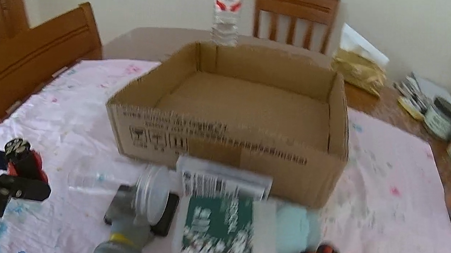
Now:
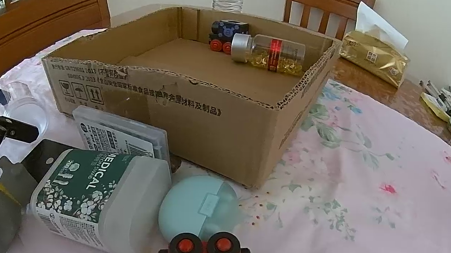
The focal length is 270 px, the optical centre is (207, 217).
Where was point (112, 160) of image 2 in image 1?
[238, 206]
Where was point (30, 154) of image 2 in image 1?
[114, 200]
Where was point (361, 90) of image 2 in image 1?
[355, 106]
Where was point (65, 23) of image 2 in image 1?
[59, 55]
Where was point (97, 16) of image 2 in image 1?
[89, 44]
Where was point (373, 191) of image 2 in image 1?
[386, 195]
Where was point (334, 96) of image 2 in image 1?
hidden
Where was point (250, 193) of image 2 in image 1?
[317, 212]
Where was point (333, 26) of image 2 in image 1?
[300, 30]
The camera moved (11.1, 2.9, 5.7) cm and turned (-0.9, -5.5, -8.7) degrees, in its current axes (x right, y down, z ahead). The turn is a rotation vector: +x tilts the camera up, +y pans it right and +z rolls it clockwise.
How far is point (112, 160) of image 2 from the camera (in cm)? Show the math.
Match in image 1: (238, 206)
Lens distortion: too large to triangulate
Depth ≈ 16.8 cm
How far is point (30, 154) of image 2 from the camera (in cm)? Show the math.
Match in image 1: (114, 200)
Lens distortion: too large to triangulate
Depth ≈ 22.2 cm
